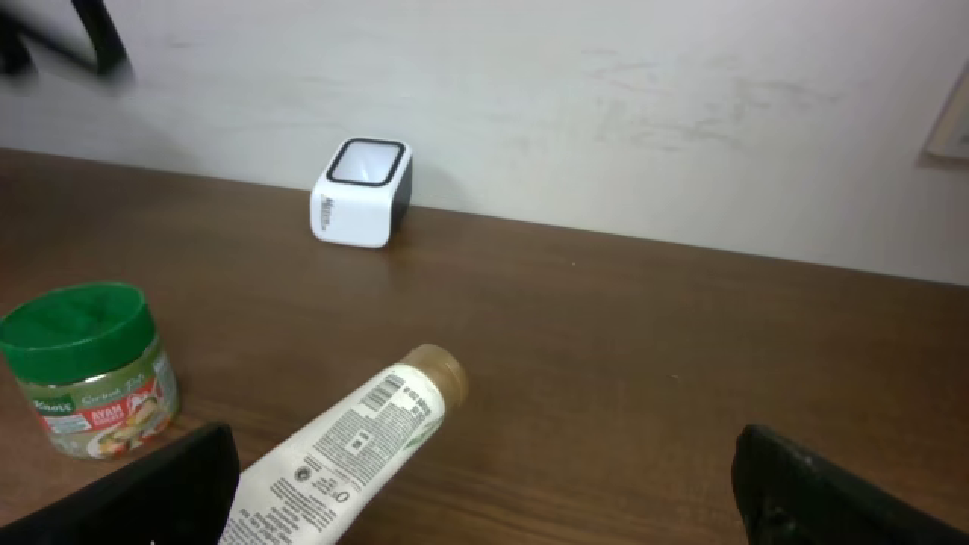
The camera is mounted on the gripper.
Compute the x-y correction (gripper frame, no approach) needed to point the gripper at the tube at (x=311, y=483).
left: 83 mm and down: 123 mm
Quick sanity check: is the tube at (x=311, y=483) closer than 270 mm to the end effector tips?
yep
